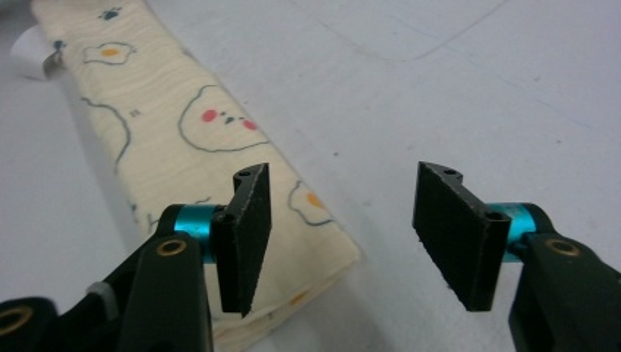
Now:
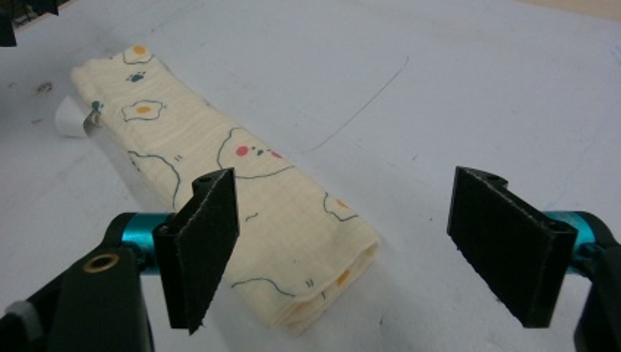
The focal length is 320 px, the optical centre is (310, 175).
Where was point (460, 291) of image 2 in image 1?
[598, 218]
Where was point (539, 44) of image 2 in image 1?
out of view
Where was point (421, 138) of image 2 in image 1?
[546, 59]
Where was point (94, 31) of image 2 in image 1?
out of view
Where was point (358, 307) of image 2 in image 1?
hidden
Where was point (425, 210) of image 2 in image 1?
[552, 132]
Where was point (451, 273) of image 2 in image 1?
[586, 199]
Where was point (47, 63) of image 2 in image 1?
out of view
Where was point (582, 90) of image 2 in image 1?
out of view
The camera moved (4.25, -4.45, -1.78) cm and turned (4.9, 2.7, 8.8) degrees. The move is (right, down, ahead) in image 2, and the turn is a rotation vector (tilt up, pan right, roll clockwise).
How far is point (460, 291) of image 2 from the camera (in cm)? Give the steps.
Match in image 1: (598, 218)
Lens distortion: small
With the camera's turn undone = (598, 218) rotated by (-4.9, -2.7, -8.8) degrees = (579, 201)
Parallax in x = 579 - 460 = 119 px
Pixels from centre = 579 - 310 = 269 px
Depth = (focal length * move right - pixels from centre * move ahead) / parallax = (320 * 4.25 - 269 * (-1.78)) / 119 = (1360 - (-478.82)) / 119 = 1838.82 / 119 = 15.5 cm
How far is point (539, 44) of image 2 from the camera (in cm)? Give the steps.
Match in image 1: out of view, so can't triangulate
Depth by eye ~ 23.9 cm
